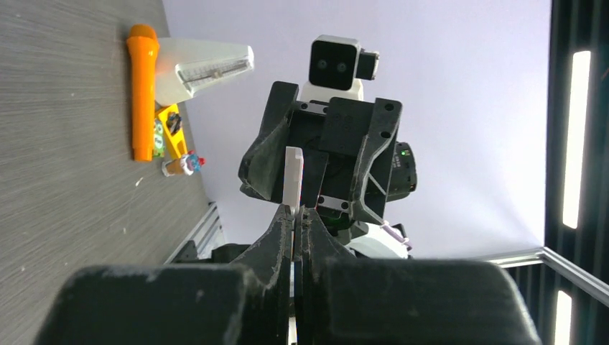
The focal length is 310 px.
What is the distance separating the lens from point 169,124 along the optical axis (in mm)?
612

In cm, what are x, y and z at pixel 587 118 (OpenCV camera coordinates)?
(182.3, -35.1, 198.0)

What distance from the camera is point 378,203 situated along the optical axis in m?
0.231

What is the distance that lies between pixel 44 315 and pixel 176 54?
0.442 metres

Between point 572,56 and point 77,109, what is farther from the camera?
point 572,56

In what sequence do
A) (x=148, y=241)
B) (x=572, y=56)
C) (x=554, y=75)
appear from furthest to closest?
1. (x=554, y=75)
2. (x=572, y=56)
3. (x=148, y=241)

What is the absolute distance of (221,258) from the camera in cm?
54.6

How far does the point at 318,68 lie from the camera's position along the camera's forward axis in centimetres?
28.0

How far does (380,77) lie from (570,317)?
2.818 metres

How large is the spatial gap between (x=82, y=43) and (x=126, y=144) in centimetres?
14.9

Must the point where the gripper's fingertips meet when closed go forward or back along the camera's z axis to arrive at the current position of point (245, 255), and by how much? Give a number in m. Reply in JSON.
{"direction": "back", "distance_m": 0.065}

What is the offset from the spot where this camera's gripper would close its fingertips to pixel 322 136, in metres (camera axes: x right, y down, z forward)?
(0.018, -0.049, 0.110)

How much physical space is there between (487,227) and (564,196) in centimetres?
191.3

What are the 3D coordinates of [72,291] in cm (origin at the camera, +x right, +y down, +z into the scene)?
(-2.5, 1.3, 3.2)

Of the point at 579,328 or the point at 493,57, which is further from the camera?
the point at 579,328

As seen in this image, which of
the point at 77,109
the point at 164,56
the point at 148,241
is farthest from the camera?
the point at 164,56

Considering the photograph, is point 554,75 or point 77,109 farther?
point 554,75

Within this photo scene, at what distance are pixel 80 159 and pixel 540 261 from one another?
113.3 centimetres

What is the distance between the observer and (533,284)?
9.110 ft

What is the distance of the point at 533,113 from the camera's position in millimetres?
824

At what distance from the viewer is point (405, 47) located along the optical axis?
2.553 feet

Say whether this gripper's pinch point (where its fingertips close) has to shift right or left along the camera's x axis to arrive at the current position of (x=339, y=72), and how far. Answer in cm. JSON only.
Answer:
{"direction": "right", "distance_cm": 3.5}

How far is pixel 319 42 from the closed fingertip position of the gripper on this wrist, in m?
0.182

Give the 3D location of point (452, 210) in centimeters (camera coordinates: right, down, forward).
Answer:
(42.7, 10.8, 88.8)

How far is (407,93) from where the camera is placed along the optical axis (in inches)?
31.71

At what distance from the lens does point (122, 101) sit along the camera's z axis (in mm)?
489

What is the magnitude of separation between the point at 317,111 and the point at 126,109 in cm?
38.1
